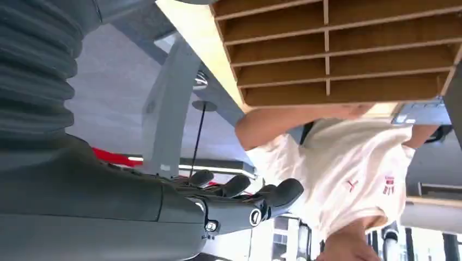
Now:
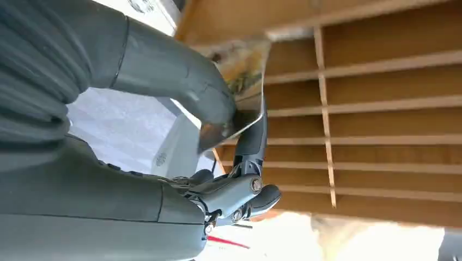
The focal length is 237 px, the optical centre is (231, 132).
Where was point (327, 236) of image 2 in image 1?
[313, 159]
